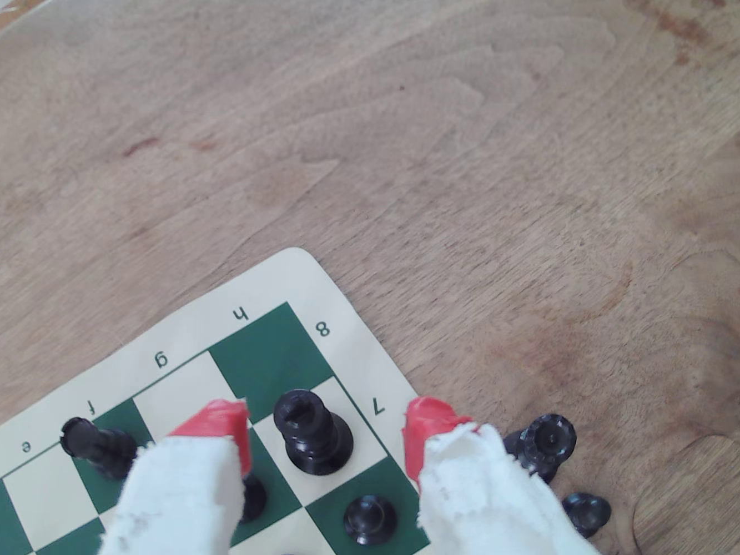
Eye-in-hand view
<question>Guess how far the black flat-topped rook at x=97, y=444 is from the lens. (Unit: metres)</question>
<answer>0.227 metres</answer>
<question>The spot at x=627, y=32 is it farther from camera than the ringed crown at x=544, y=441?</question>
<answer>yes</answer>
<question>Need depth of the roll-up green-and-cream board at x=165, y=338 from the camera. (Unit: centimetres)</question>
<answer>27.4 centimetres</answer>
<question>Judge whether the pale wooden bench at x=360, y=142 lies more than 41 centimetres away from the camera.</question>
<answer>no</answer>
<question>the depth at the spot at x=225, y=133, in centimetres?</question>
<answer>32.2 centimetres</answer>
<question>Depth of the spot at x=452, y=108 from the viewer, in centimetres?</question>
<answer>32.0 centimetres</answer>
